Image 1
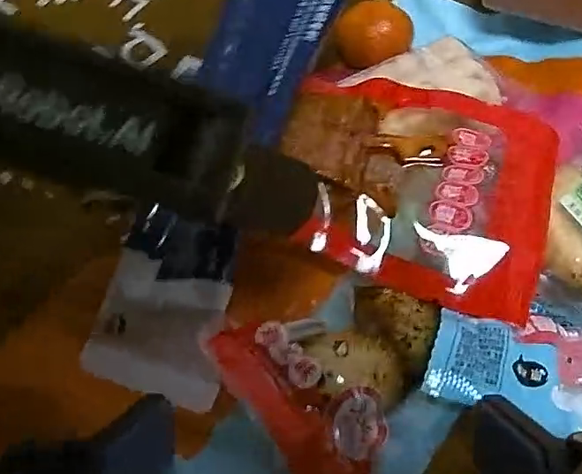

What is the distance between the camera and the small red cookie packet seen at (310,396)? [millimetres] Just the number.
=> 175
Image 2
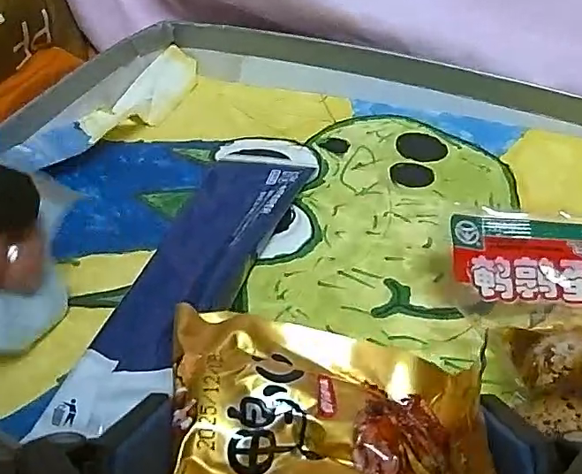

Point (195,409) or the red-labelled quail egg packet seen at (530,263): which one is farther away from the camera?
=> red-labelled quail egg packet seen at (530,263)
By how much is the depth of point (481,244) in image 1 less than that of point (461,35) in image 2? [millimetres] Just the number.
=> 129
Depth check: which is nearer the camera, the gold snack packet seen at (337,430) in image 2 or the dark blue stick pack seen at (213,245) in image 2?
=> gold snack packet
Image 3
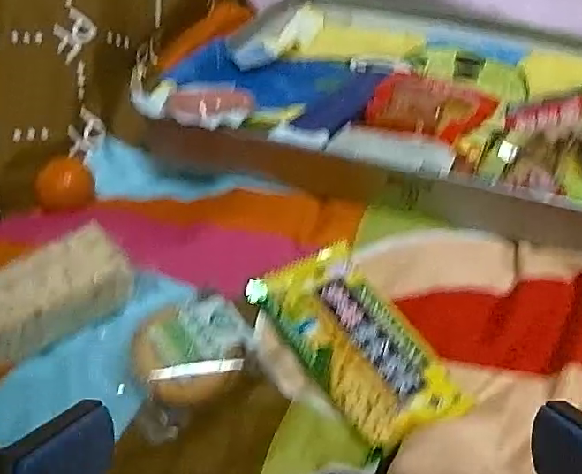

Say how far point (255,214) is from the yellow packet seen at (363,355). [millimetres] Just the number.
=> 105
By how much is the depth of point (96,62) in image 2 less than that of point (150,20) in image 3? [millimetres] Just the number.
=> 151
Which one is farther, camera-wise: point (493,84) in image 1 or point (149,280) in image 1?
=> point (493,84) in image 1
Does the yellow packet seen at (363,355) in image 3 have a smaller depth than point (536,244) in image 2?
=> No.
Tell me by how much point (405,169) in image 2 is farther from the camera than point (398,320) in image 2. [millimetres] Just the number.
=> 71
